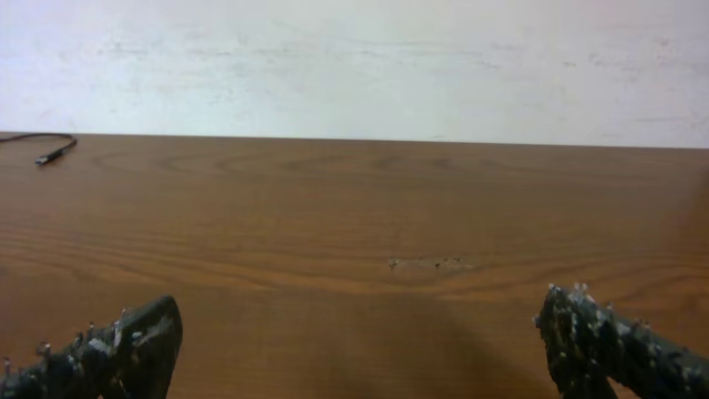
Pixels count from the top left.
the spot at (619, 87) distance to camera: 54.1 centimeters
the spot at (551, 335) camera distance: 8.5 centimeters
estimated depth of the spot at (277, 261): 36.0 centimeters
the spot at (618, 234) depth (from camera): 39.2 centimeters
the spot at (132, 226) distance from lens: 41.0 centimeters
